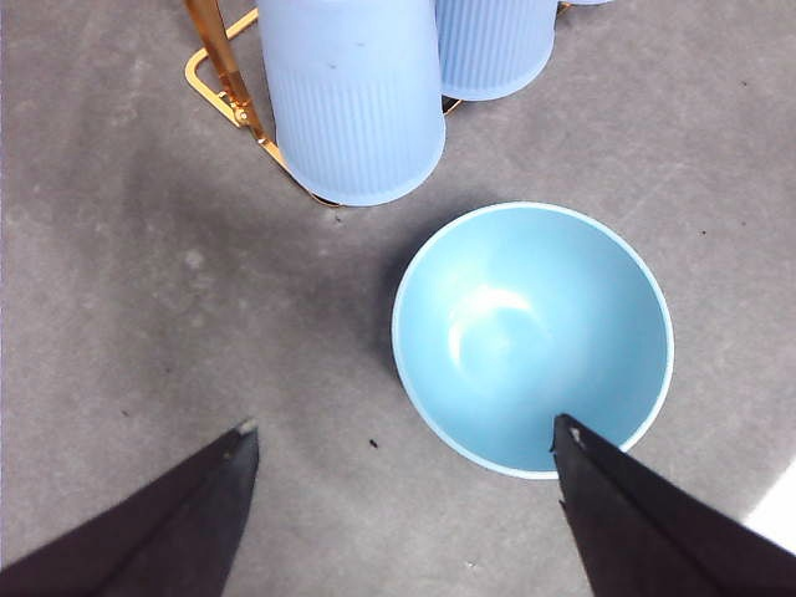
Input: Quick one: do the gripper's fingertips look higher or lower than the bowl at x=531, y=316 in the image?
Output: Lower.
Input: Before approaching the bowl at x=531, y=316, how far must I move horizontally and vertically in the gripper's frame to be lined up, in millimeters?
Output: 66 mm right; 44 mm down.
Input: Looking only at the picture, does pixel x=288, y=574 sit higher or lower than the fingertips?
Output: Lower.
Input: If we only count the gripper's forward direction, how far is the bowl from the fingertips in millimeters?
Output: 175 mm.
